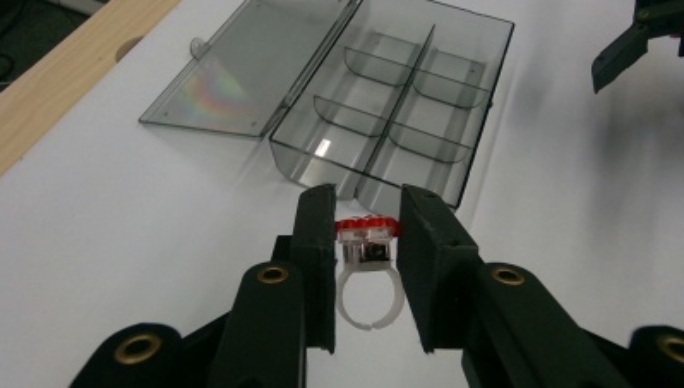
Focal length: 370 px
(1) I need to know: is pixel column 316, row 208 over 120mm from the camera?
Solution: No
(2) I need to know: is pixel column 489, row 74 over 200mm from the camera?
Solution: Yes
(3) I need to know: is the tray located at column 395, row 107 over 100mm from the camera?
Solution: Yes
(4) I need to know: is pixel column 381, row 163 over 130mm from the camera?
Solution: Yes
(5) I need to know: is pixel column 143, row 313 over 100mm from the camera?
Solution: Yes
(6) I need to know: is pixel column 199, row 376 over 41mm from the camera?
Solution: Yes
